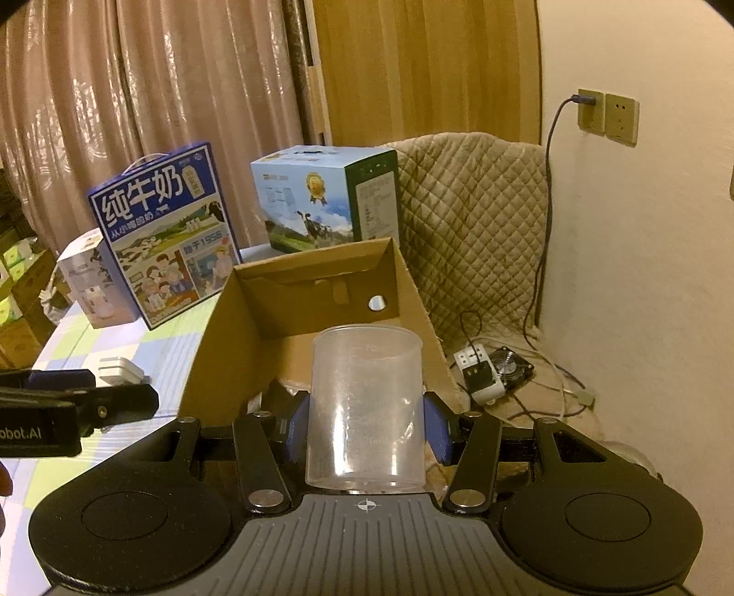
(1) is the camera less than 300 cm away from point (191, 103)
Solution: yes
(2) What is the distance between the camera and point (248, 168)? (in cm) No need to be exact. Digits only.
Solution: 137
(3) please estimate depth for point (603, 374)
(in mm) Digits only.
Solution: 641
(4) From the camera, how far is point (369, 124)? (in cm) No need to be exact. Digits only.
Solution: 63
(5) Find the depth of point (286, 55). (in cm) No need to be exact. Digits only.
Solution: 107
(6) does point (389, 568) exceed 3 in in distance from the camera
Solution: no
